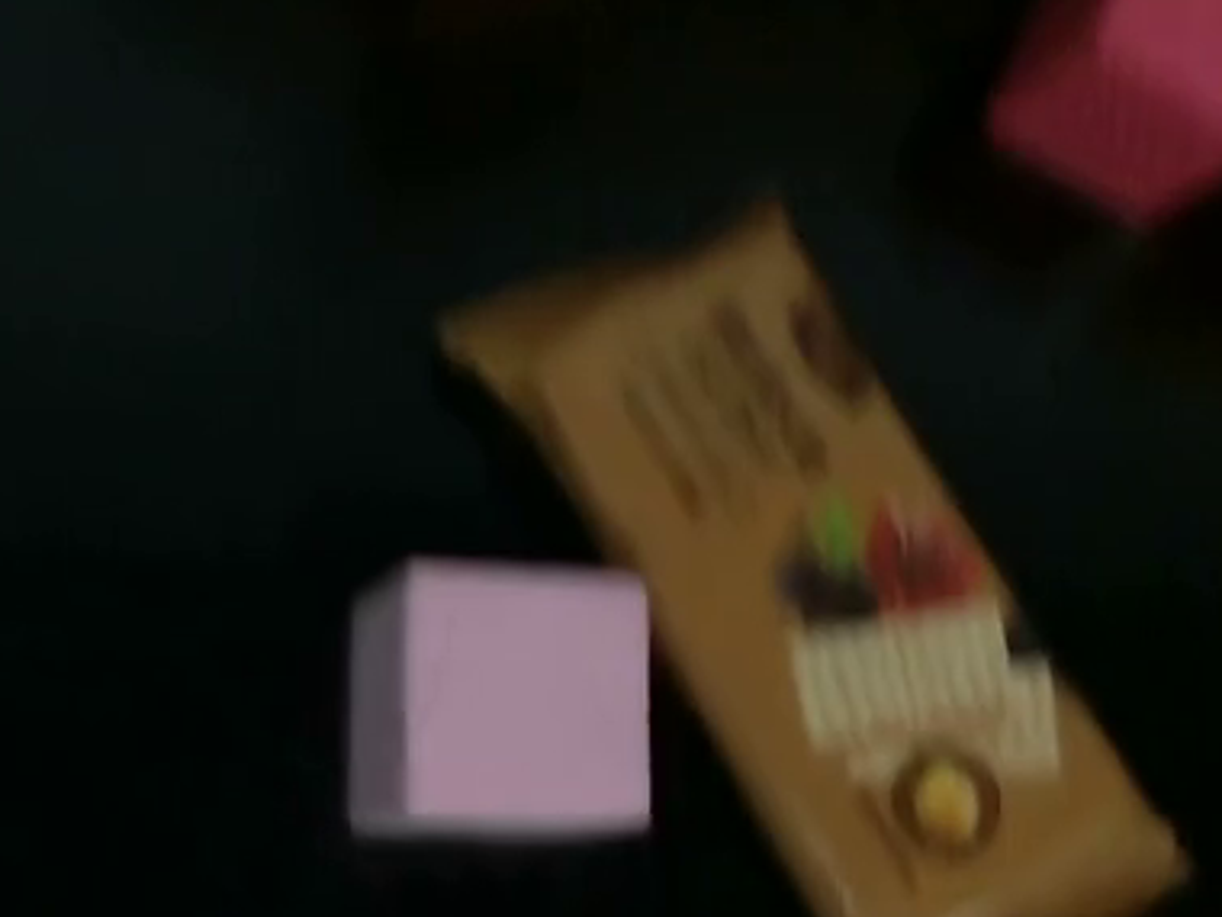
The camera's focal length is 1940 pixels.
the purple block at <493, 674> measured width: 1.8 inches.
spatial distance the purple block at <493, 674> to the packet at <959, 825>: 3.3 inches.
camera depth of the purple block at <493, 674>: 10.8 inches.
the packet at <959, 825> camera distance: 11.9 inches.
